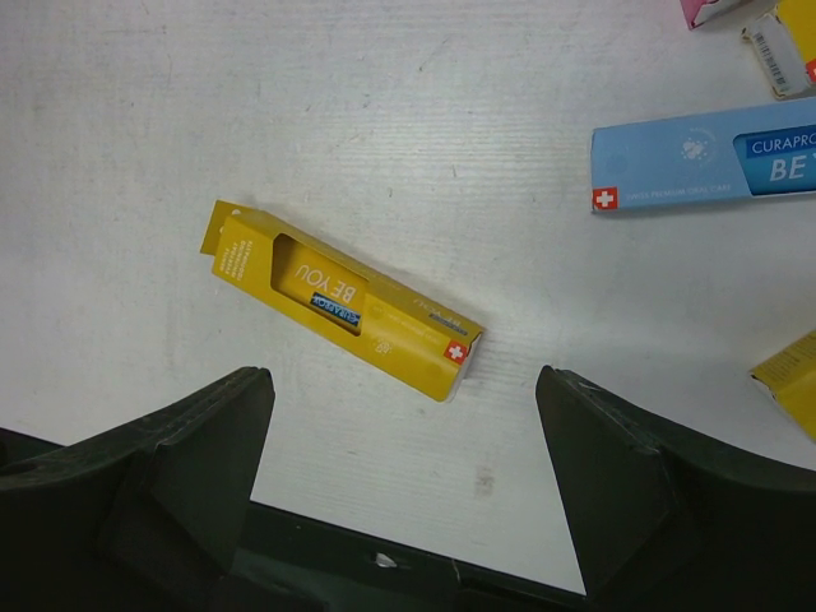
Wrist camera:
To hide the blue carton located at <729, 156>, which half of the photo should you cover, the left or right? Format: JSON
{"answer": "right"}
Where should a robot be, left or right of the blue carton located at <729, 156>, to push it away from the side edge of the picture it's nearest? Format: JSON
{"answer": "right"}
